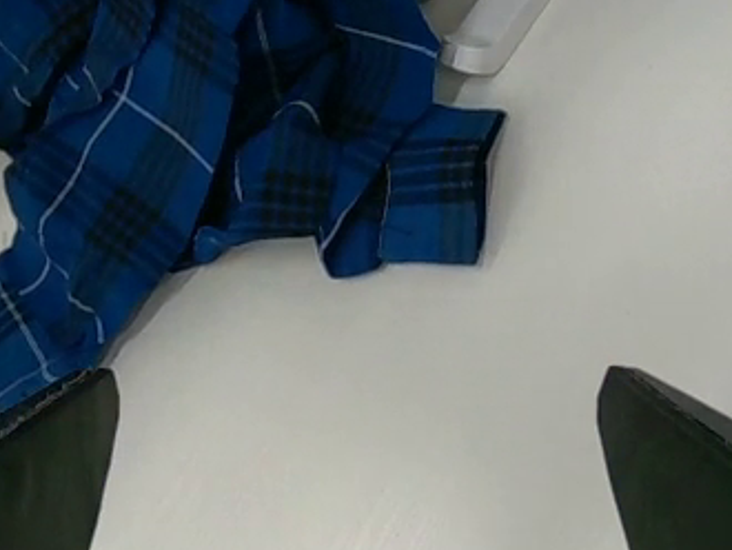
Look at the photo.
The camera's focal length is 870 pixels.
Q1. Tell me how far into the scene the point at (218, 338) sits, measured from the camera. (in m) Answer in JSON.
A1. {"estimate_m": 0.506}

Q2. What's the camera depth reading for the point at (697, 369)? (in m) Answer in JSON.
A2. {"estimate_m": 0.398}

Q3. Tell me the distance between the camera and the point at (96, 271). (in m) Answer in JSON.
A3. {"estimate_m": 0.521}

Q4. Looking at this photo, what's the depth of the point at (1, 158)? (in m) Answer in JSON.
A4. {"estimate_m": 0.646}

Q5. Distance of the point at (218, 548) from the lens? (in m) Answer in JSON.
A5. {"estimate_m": 0.454}

